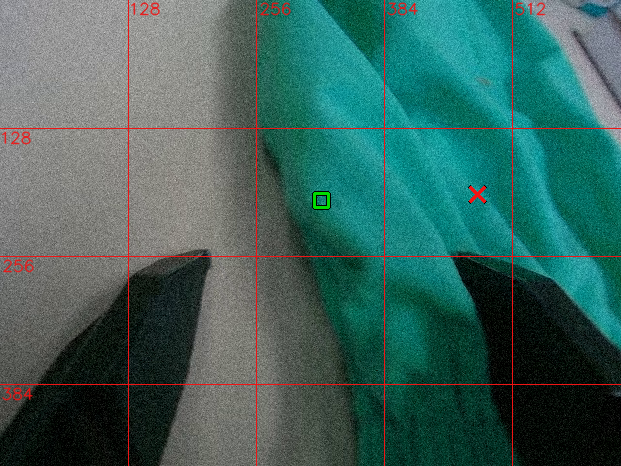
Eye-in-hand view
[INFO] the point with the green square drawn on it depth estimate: 8.5 centimetres
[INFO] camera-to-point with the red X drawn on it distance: 11.9 centimetres
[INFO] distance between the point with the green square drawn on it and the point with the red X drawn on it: 6.0 centimetres
